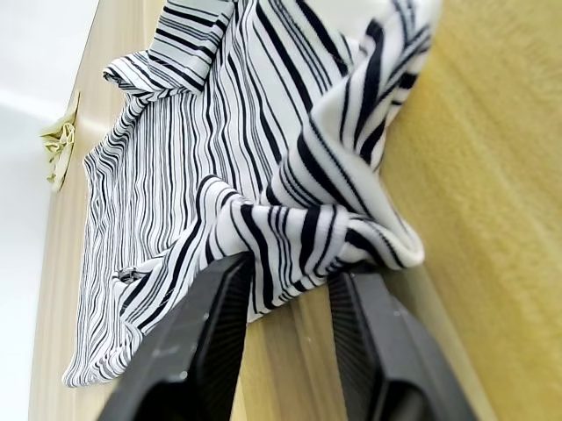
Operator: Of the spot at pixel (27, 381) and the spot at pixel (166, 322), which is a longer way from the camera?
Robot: The spot at pixel (27, 381)
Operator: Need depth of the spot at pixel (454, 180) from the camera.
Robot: 2.9in
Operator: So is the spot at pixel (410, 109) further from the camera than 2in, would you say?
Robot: Yep
